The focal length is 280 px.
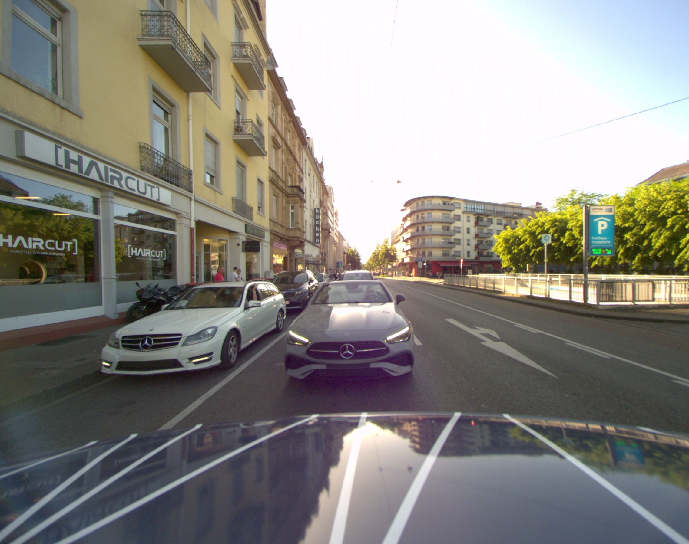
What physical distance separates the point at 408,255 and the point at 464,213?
56.1ft

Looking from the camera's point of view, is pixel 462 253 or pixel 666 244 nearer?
pixel 666 244

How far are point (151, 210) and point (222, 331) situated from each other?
23.3 ft

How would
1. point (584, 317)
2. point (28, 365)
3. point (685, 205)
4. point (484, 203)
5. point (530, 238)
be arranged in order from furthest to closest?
point (484, 203), point (530, 238), point (685, 205), point (584, 317), point (28, 365)

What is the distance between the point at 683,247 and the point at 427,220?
46191 mm

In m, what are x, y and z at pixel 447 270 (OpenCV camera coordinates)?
(23.76, -0.25, 61.49)

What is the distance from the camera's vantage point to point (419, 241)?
62.0 m

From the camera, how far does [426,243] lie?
59.6 meters

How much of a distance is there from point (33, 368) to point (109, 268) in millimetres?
3390

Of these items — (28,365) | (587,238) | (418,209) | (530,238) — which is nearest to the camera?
(28,365)

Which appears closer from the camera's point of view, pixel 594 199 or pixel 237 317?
pixel 237 317

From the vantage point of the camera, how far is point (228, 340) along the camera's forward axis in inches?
189

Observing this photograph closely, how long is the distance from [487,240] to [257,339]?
70738mm

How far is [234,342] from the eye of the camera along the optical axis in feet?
16.1

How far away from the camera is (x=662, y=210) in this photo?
16780 millimetres

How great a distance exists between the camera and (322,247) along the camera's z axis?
45887 millimetres

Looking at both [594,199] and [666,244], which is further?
[594,199]

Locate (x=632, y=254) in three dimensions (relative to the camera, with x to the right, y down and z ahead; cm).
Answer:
(2153, -128, 1900)

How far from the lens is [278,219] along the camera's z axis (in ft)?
73.6

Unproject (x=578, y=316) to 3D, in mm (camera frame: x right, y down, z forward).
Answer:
(8352, 1564, 9196)

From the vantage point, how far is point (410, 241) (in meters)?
68.7

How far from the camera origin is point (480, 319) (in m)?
8.83

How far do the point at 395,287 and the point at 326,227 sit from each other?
81.0ft
